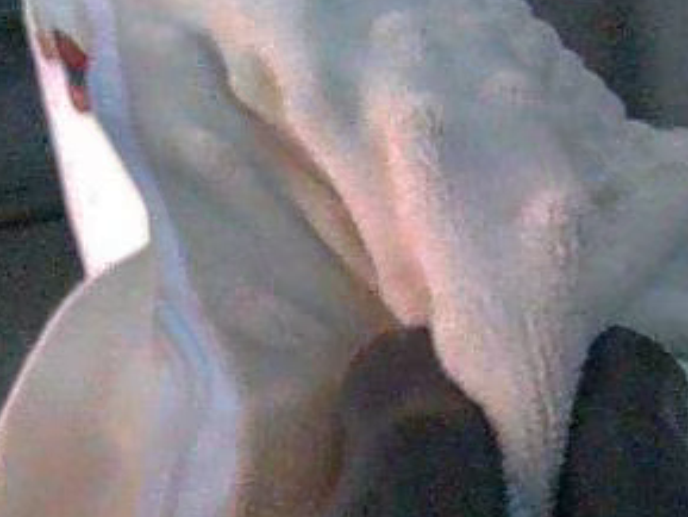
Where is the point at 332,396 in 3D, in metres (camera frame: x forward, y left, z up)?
(0.102, 0.001, -0.015)

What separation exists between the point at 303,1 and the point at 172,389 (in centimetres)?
5.4

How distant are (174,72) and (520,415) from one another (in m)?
0.08

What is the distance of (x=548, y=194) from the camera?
0.309 ft

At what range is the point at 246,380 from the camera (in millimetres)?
102

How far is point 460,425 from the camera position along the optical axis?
73 millimetres

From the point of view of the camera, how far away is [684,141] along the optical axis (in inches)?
5.34

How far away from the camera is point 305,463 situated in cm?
9.6

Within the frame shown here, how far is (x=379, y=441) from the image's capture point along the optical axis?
7.2cm

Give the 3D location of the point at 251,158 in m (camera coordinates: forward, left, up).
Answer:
(0.124, 0.011, 0.012)

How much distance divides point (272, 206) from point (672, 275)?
49 millimetres

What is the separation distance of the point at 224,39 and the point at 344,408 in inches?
2.69

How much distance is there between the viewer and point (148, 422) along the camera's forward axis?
0.11 metres

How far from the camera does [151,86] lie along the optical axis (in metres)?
0.13

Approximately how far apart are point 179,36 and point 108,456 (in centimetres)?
5.8

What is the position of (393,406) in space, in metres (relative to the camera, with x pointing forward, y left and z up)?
(0.076, -0.004, -0.012)

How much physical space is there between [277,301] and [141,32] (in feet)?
0.16

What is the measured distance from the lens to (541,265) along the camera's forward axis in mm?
85
